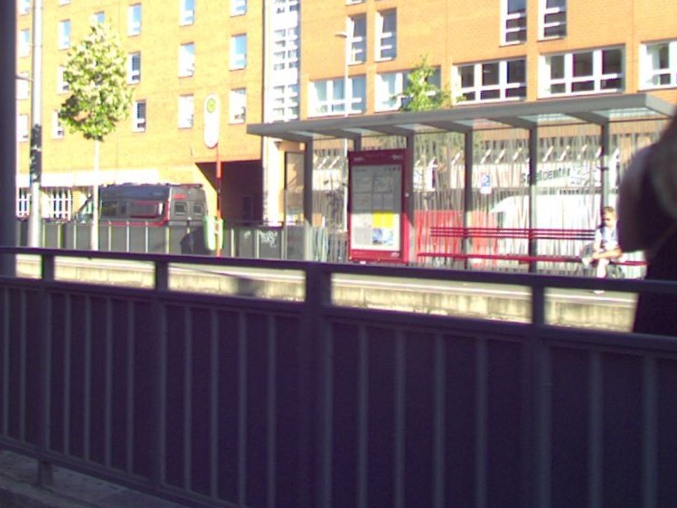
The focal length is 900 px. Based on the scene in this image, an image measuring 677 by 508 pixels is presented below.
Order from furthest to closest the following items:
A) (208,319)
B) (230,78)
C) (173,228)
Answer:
1. (230,78)
2. (173,228)
3. (208,319)

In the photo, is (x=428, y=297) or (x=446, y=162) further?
(x=446, y=162)

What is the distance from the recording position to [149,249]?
3282 millimetres

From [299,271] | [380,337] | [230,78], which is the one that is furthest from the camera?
[230,78]

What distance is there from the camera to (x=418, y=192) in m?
16.8

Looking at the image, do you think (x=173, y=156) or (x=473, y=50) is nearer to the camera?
(x=473, y=50)

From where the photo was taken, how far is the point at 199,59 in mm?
47447

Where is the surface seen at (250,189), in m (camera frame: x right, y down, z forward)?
(-5.08, -3.60, 51.62)

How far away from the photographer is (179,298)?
1495 cm

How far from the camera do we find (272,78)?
44.5m

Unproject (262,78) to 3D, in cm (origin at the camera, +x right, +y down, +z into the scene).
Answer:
(-384, -860, 4484)

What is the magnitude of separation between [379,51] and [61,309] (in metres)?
29.7

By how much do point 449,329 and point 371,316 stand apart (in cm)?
140

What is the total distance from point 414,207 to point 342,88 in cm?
2643

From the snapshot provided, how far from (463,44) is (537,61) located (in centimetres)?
343

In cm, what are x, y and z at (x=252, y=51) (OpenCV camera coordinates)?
(-437, -1001, 4508)

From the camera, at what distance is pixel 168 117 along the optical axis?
49.0 metres

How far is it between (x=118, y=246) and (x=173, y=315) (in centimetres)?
960

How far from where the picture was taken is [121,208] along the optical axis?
28559mm

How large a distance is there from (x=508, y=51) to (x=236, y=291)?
24887mm

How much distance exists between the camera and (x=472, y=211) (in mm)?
16041

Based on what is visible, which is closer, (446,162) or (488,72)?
(446,162)

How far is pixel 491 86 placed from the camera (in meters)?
37.6
